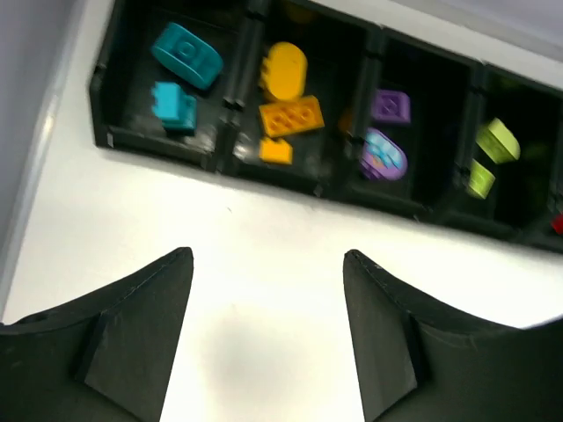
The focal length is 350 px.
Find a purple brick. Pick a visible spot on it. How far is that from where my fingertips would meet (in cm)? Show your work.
Where the fingertips would meet: at (265, 255), depth ~ 14.9 cm
Purple brick: at (390, 105), depth ~ 39.7 cm
Ahead = object depth - fingertip depth = 39.7 - 14.9 = 24.8 cm
Right of the fingertips ~ 13.5 cm
Down from the fingertips ~ -14.6 cm
Total distance = sqrt(ahead**2 + right**2 + down**2) = sqrt(24.8**2 + 13.5**2 + (-14.6)**2) = 31.8 cm
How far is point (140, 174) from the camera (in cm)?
36.4
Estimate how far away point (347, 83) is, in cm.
36.2
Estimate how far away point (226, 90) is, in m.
0.306
